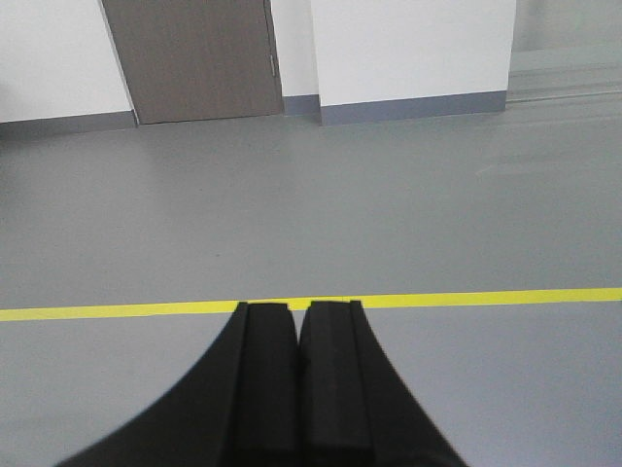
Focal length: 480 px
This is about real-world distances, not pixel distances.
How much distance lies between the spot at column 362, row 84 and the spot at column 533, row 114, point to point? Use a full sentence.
Measured in 3D, the distance from the spot at column 362, row 84 to the spot at column 533, row 114 is 2.8 ft.
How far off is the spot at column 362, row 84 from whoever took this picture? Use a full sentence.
The spot at column 362, row 84 has a depth from the camera of 8.1 ft.
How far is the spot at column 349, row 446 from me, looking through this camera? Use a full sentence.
The range from the camera to the spot at column 349, row 446 is 0.3 ft.
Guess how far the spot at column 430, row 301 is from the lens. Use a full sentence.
The distance from the camera to the spot at column 430, row 301 comes out to 4.5 ft.
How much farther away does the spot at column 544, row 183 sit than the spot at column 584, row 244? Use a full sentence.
Measured from the camera, the spot at column 544, row 183 sits behind the spot at column 584, row 244 by 1.1 ft.
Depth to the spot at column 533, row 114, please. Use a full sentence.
From where the picture was taken, the spot at column 533, row 114 is about 7.8 ft away.
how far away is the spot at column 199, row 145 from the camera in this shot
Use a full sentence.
The distance from the camera to the spot at column 199, row 145 comes out to 8.4 ft.
